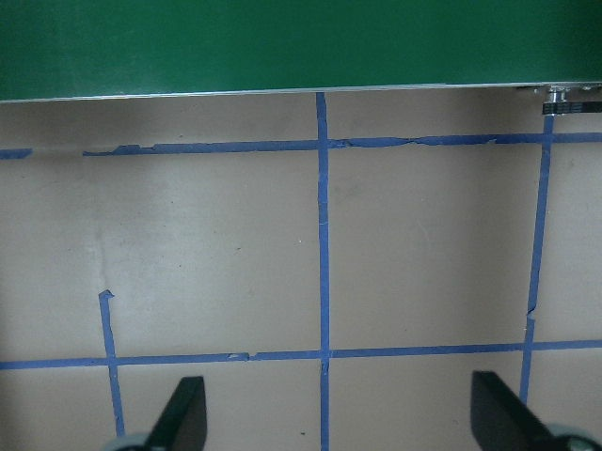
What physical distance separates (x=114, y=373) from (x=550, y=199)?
0.536m

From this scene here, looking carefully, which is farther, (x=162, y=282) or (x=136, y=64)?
(x=162, y=282)

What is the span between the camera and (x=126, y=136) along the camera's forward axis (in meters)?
0.453

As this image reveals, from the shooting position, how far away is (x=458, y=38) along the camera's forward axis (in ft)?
1.222

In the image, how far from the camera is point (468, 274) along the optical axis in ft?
1.623

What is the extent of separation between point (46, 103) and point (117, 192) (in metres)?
0.112

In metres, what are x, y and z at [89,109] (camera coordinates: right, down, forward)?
(-0.221, -0.119, 0.446)

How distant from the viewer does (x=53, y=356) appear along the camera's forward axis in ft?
1.654

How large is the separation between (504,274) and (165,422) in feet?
1.519

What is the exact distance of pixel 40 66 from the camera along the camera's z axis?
366mm

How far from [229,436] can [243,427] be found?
2.1cm

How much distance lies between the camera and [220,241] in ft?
1.572

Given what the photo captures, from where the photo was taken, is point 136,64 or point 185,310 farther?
point 185,310

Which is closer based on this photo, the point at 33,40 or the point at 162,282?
the point at 33,40

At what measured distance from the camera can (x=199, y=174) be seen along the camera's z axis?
1.519ft

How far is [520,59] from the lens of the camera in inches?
14.85

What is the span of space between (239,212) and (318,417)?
26.9 cm

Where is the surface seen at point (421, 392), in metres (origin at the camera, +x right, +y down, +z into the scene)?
(0.141, 0.203, 0.525)

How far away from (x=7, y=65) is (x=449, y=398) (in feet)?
1.884

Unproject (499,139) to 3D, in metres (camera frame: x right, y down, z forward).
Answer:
(0.208, -0.091, 0.463)

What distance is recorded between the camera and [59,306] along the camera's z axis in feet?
1.611
